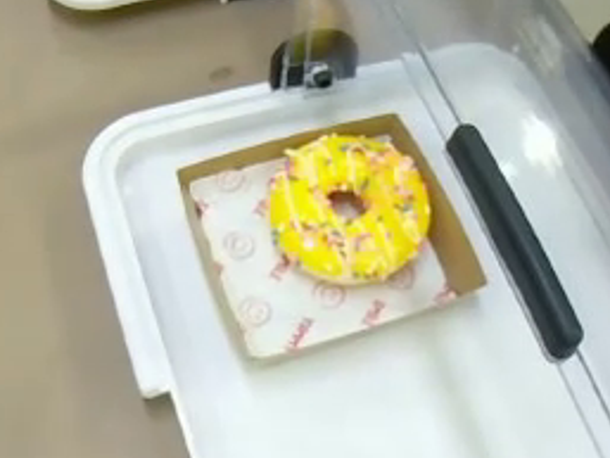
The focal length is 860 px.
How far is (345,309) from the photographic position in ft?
1.589

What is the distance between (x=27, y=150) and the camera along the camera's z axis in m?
0.542

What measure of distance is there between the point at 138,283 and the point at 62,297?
2.21 inches

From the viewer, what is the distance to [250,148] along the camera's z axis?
0.511 meters

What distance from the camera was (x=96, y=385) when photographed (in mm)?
463

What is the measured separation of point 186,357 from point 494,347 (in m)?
0.175

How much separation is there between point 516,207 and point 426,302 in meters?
0.195

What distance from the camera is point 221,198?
516mm

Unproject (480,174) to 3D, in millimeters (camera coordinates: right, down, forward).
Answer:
(63, -20, 306)

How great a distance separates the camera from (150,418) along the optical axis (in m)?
0.455

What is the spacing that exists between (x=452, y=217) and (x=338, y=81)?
0.379ft

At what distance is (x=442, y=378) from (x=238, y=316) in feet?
0.392

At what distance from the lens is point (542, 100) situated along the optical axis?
364 millimetres

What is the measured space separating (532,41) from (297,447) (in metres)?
0.239

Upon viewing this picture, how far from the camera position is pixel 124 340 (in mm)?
477

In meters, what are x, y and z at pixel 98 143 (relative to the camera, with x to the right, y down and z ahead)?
(-0.125, -0.053, 0.512)

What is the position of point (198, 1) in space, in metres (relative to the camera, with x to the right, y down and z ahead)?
(-0.079, -0.168, 0.619)

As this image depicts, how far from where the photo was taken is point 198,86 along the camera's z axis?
1.891 ft
